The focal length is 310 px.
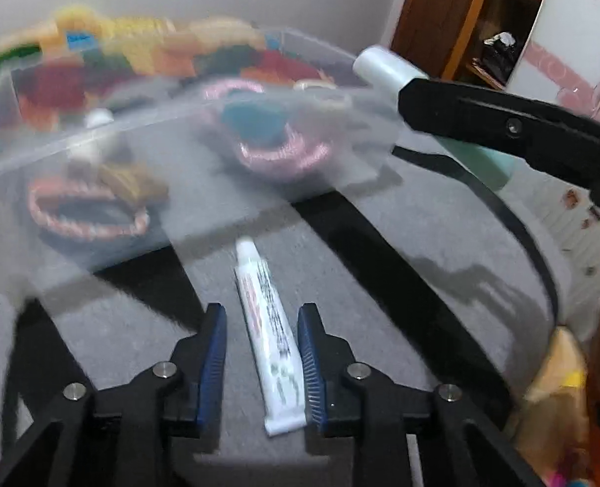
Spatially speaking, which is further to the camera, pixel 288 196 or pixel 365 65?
pixel 288 196

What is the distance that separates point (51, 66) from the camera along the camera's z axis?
13.4 centimetres

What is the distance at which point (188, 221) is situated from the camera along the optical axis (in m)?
0.138

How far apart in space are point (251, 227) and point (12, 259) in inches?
4.76

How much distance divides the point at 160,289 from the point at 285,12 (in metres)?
1.990

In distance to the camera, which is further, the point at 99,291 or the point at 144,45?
the point at 144,45

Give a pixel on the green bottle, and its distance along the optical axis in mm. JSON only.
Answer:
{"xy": [388, 71], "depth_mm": 93}

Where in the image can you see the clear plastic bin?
[145, 155]

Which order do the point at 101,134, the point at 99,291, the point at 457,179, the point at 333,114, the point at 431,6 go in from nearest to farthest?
the point at 101,134 < the point at 99,291 < the point at 333,114 < the point at 457,179 < the point at 431,6

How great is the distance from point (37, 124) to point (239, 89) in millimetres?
170

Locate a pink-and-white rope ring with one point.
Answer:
[86, 214]

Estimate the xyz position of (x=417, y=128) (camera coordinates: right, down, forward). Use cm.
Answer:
(3.9, -3.7, 8.8)

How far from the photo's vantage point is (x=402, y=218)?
194 mm

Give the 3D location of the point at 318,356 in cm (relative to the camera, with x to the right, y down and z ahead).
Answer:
(0.6, 3.4, 8.8)

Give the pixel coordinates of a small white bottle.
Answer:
(98, 120)

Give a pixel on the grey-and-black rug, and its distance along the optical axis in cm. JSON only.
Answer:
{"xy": [437, 264], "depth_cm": 17.4}

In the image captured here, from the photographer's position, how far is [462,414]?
0.061 m

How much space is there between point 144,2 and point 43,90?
1.511 meters

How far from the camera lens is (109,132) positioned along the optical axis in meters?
0.079

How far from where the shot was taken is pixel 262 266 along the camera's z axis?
137 millimetres

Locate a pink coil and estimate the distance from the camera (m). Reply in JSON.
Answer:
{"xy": [279, 145], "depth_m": 0.136}

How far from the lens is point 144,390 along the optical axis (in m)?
0.064

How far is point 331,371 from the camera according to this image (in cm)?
8.1
